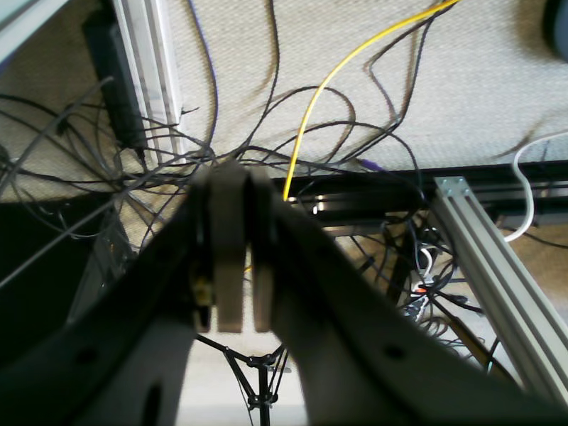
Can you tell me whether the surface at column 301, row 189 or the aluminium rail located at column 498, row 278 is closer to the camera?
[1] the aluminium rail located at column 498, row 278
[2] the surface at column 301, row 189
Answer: [1] the aluminium rail located at column 498, row 278
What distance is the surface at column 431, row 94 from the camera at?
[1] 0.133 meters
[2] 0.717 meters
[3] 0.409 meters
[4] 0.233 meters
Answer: [2] 0.717 meters
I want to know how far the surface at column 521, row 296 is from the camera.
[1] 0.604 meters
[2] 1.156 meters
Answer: [1] 0.604 meters
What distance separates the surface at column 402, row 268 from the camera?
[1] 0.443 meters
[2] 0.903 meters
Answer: [2] 0.903 meters
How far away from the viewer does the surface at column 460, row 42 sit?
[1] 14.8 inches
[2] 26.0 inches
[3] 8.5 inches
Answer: [2] 26.0 inches
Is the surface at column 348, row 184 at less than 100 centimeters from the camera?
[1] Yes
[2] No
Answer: [1] Yes
